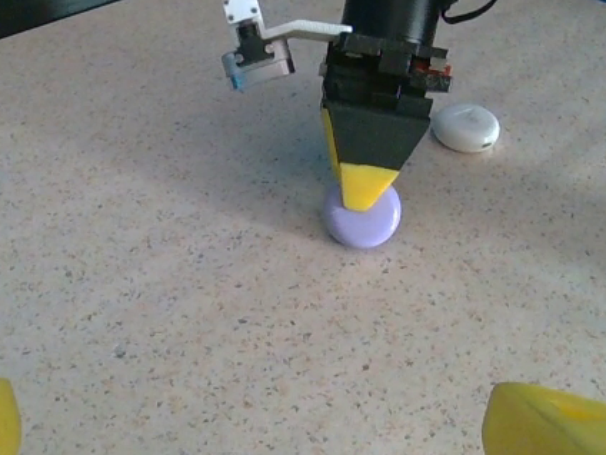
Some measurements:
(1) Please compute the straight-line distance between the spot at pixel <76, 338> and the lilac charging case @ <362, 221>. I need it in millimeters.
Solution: 187 millimeters
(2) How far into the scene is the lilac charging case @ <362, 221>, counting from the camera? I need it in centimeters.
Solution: 35.6 centimeters
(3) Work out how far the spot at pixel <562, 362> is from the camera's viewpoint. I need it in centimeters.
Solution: 32.3 centimeters
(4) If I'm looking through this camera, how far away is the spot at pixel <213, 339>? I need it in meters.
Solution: 0.319 meters
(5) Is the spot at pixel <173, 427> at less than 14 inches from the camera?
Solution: yes
